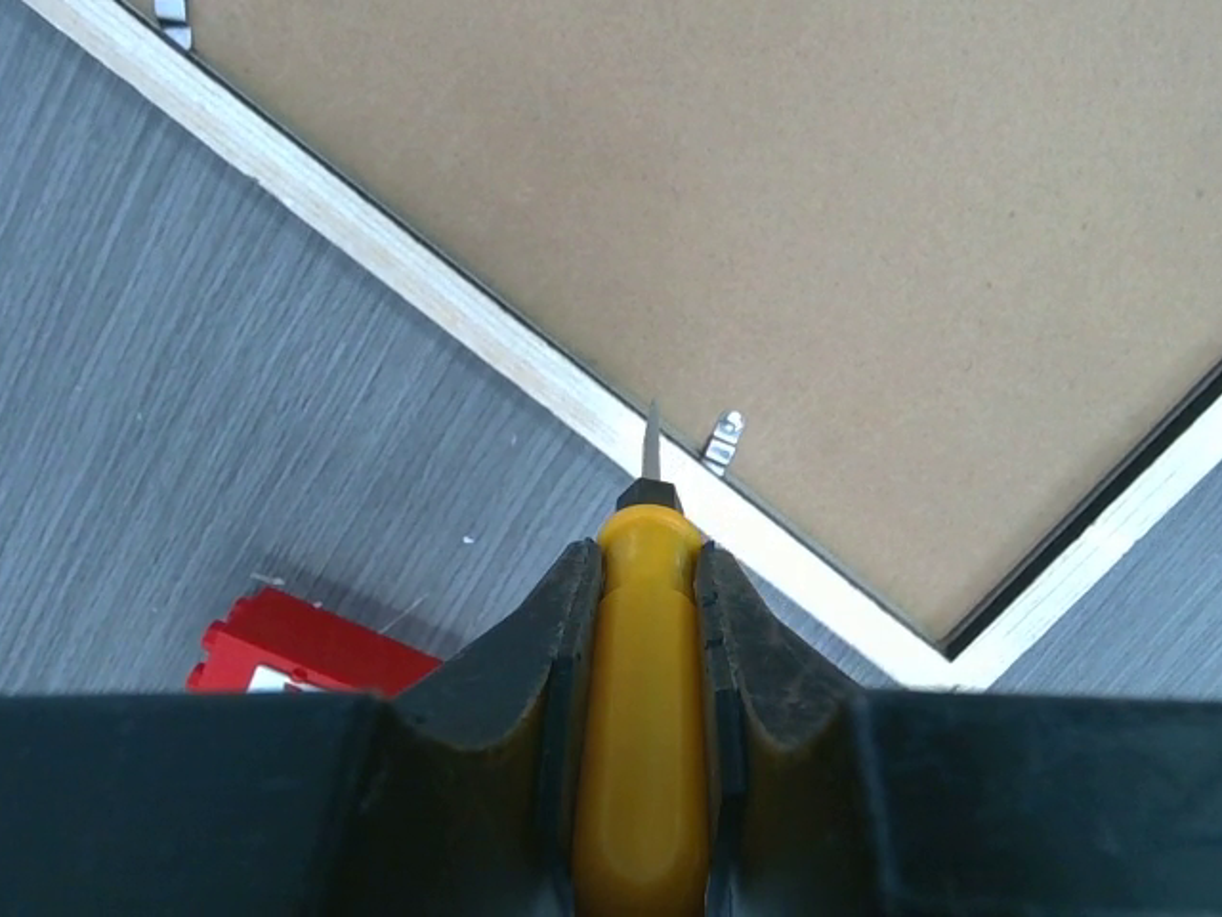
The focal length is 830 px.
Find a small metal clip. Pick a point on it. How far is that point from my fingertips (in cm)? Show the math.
Where the fingertips would meet: pixel (644, 563), depth ≈ 14.9 cm
Small metal clip: pixel (728, 428), depth ≈ 24.6 cm
Forward = object depth - fingertip depth = 24.6 - 14.9 = 9.7 cm
Right of the fingertips ≈ 2.3 cm
Down from the fingertips ≈ -2.8 cm
Total distance = sqrt(forward^2 + right^2 + down^2) = sqrt(9.7^2 + 2.3^2 + (-2.8)^2) = 10.4 cm
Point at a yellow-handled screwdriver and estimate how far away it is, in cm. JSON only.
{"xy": [638, 864], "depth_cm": 8.0}
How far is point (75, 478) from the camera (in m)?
0.26
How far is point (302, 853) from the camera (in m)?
0.03
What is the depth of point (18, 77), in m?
0.23
